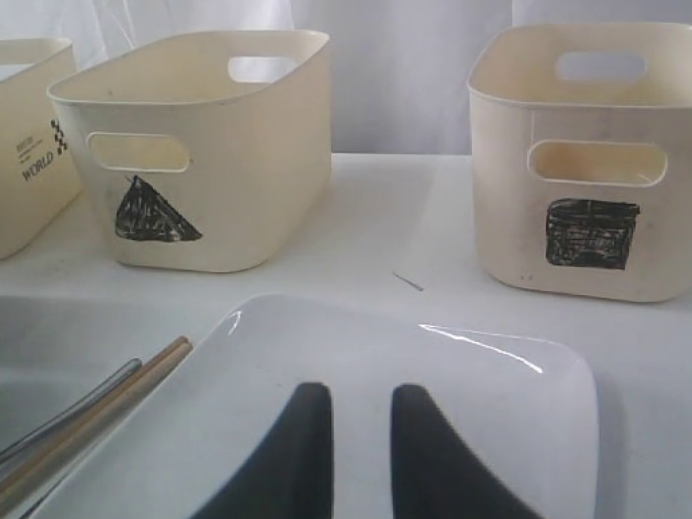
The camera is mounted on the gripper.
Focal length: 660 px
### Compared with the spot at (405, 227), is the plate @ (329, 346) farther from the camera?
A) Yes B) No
B

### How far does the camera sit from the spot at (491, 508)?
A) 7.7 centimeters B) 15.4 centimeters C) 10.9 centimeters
A

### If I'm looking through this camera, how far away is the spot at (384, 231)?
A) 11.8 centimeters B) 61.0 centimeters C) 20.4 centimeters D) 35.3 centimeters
B

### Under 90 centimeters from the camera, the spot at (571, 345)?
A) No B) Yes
B

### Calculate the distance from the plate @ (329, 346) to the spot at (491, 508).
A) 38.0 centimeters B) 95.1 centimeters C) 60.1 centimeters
A

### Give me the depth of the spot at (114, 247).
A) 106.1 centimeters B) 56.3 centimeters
B

